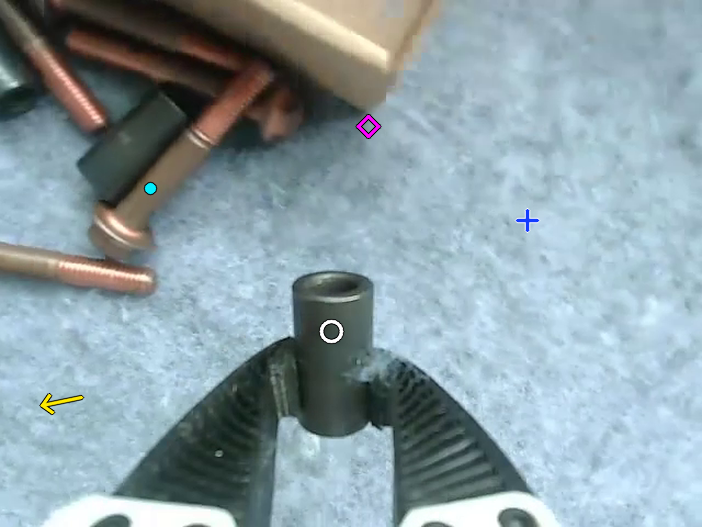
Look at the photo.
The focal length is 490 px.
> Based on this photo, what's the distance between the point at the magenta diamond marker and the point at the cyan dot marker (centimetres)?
About 7.0 cm.
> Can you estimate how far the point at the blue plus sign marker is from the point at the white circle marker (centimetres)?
About 9.3 cm.
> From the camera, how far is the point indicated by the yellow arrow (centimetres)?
About 16.9 cm.
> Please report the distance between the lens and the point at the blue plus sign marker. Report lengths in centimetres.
About 16.8 cm.
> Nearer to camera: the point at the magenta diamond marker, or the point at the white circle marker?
The point at the white circle marker.
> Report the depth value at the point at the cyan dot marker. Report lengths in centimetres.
About 14.7 cm.
